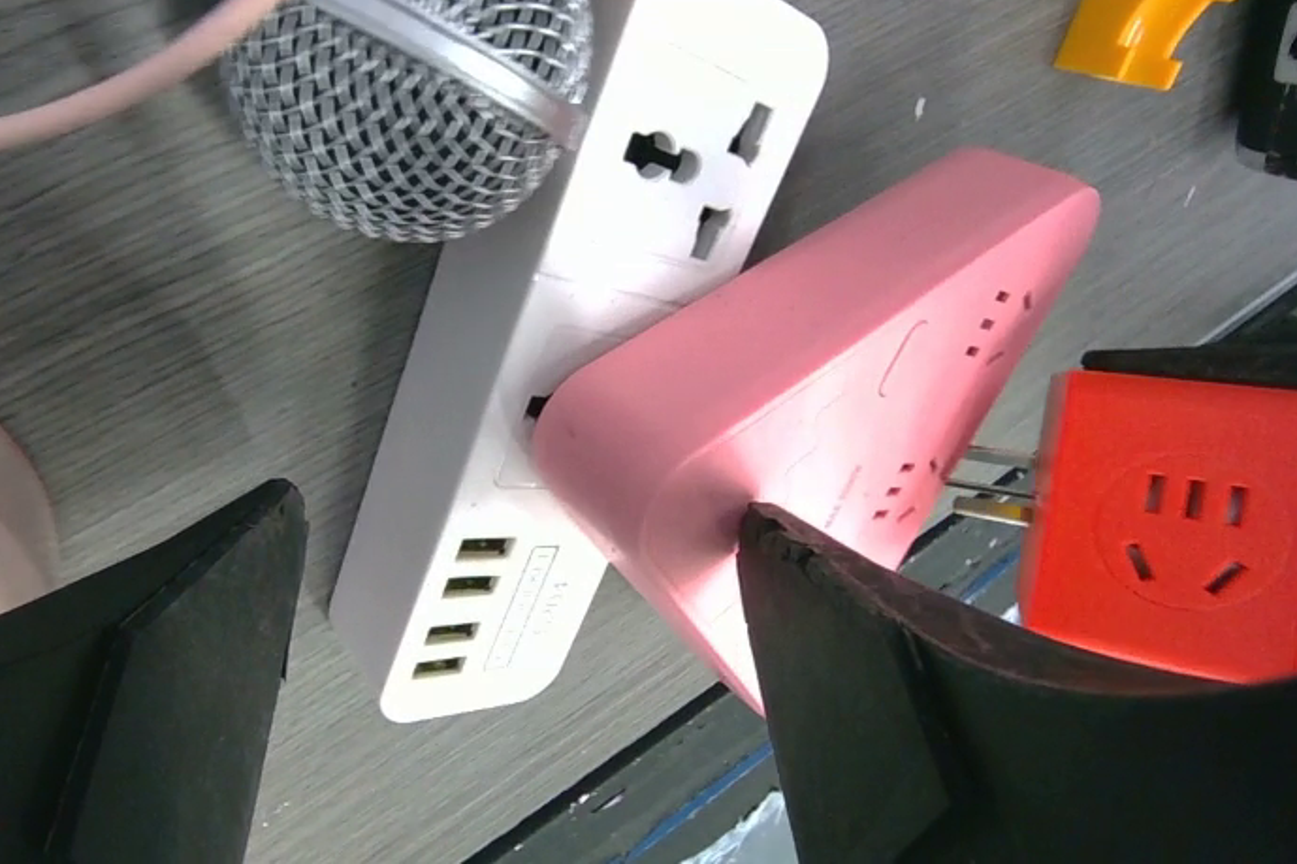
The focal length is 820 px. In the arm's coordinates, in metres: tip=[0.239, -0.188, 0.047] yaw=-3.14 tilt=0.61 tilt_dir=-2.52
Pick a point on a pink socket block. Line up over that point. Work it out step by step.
Pink socket block: at (800, 394)
Spot straight below the gripper: (495, 485)
Offset right in the image: about 0.045 m
Offset up in the image: about 0.023 m
Image right, in the arm's axes = (cos(yaw), sin(yaw)) = (cos(-3.14), sin(-3.14)) = (-1.000, -0.002)
Image up, in the arm's axes = (-sin(yaw), cos(yaw)) = (0.002, -1.000)
Move = offset right * image right + offset up * image up = 0.045 * (-1.000, -0.002) + 0.023 * (0.002, -1.000) = (-0.045, -0.023) m
Target = tip + move = (0.239, -0.188) + (-0.045, -0.023) = (0.194, -0.211) m
Distance to move = sqrt((-0.045)^2 + (-0.023)^2) = 0.051 m
Lined up already (within 0.02 m)? 0.051 >= 0.02, so no
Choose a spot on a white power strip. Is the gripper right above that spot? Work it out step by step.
White power strip: at (475, 567)
Spot straight below the gripper: (495, 485)
Offset right in the image: about -0.004 m
Offset up in the image: about -0.019 m
Image right, in the arm's axes = (cos(yaw), sin(yaw)) = (cos(-3.14), sin(-3.14)) = (-1.000, -0.002)
Image up, in the arm's axes = (-sin(yaw), cos(yaw)) = (0.002, -1.000)
Move = offset right * image right + offset up * image up = -0.004 * (-1.000, -0.002) + (-0.019) * (0.002, -1.000) = (0.004, 0.019) m
Target = tip + move = (0.239, -0.188) + (0.004, 0.019) = (0.243, -0.169) m
Distance to move = sqrt(0.004^2 + 0.019^2) = 0.019 m
Lined up (within 0.02 m)? 0.019 < 0.02, so yes
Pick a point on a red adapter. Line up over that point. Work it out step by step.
Red adapter: at (1179, 561)
Spot straight below the gripper: (495, 485)
Offset right in the image: about 0.114 m
Offset up in the image: about -0.013 m
Image right, in the arm's axes = (cos(yaw), sin(yaw)) = (cos(-3.14), sin(-3.14)) = (-1.000, -0.002)
Image up, in the arm's axes = (-sin(yaw), cos(yaw)) = (0.002, -1.000)
Move = offset right * image right + offset up * image up = 0.114 * (-1.000, -0.002) + (-0.013) * (0.002, -1.000) = (-0.114, 0.013) m
Target = tip + move = (0.239, -0.188) + (-0.114, 0.013) = (0.125, -0.175) m
Distance to move = sqrt((-0.114)^2 + 0.013^2) = 0.115 m
Lined up already (within 0.02 m)? 0.115 >= 0.02, so no
